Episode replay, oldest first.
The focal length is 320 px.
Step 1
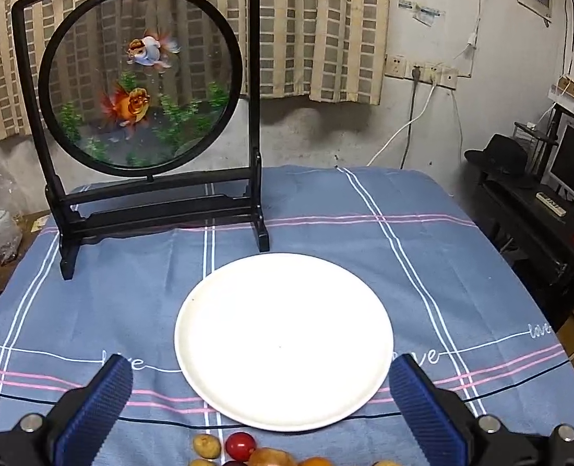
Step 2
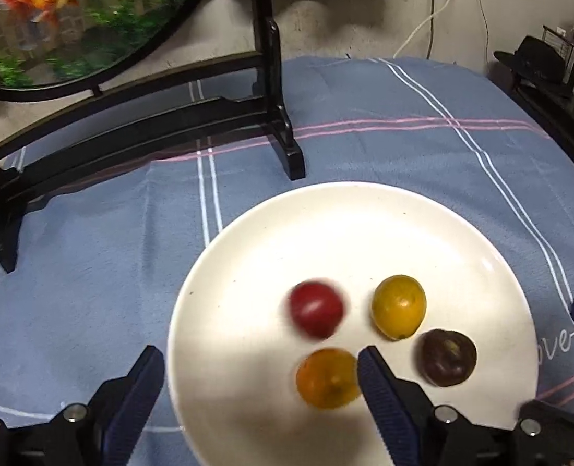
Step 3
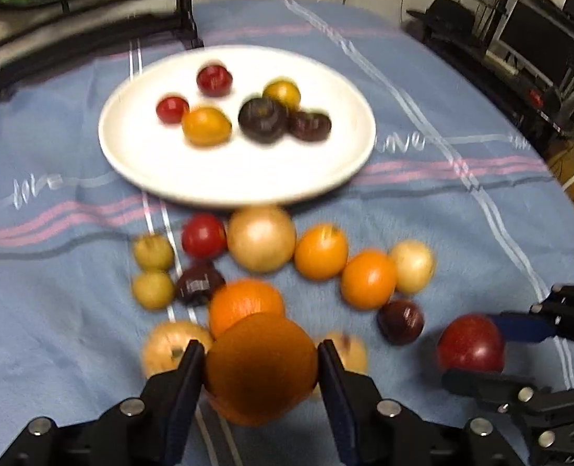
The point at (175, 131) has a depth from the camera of 282 millimetres.
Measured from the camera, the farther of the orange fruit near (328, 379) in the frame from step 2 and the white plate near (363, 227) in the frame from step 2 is the white plate.
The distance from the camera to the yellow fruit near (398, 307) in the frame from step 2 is 189 millimetres.
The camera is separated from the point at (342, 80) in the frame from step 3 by 326 millimetres.
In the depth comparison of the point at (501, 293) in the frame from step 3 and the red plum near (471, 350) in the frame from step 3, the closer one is the red plum near (471, 350) in the frame from step 3.
